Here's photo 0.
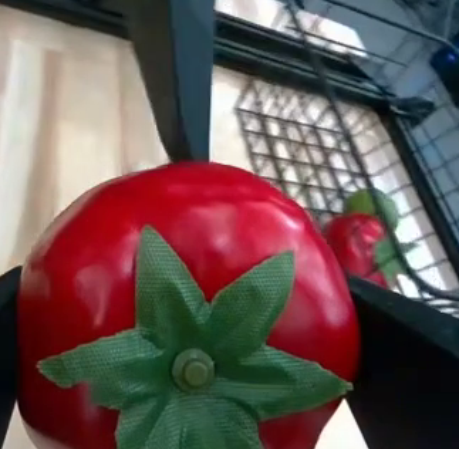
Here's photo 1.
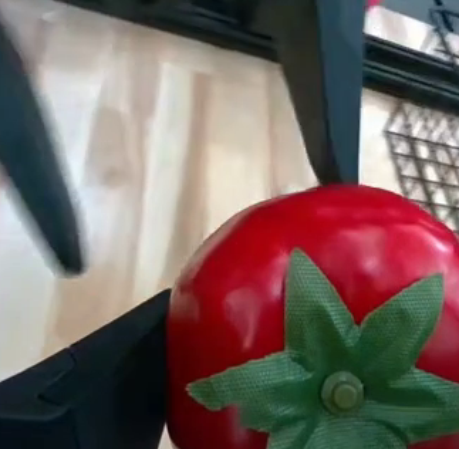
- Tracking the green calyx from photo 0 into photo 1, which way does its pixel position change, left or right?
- Right
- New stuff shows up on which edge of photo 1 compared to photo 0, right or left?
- Left
